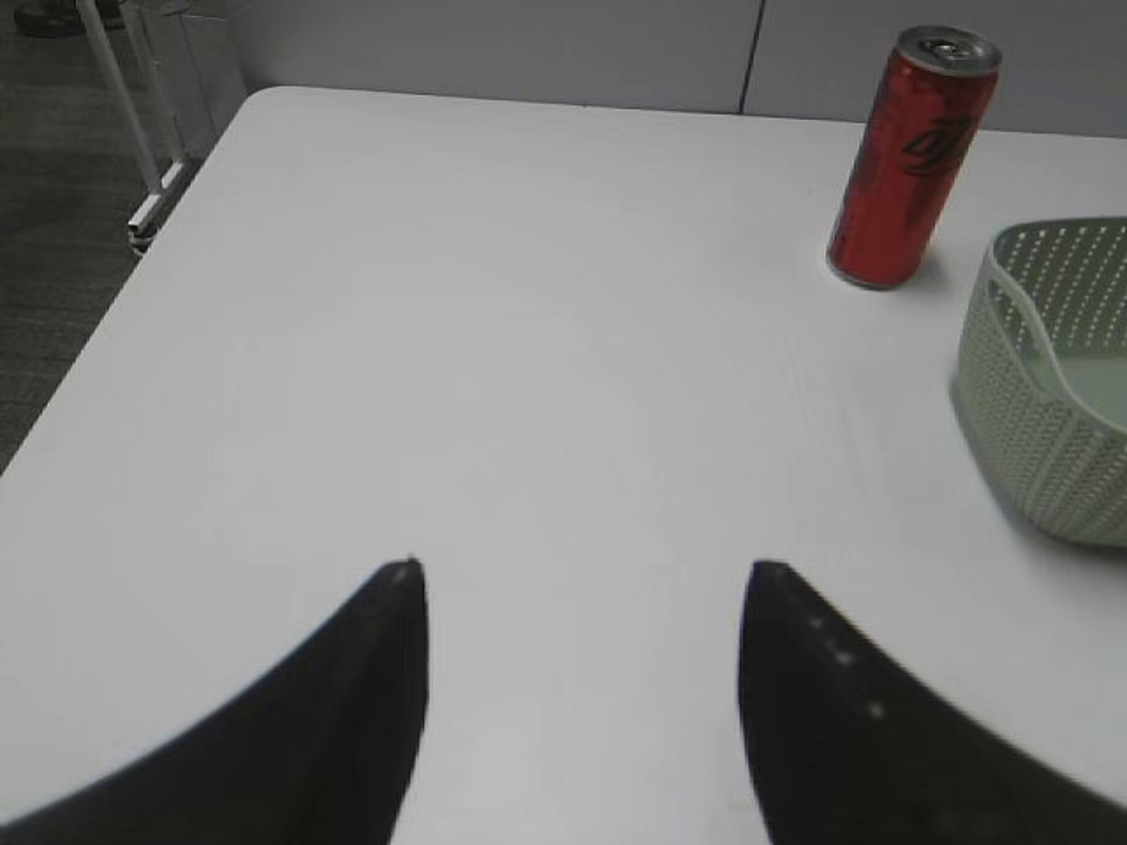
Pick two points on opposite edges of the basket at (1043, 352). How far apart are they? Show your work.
Actual size: about 16.7 cm
Opposite edges: (1040, 222), (1040, 527)
Size in pixels = 527 - 222 = 305 px
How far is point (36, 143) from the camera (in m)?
1.957
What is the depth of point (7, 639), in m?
0.390
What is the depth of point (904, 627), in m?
0.393
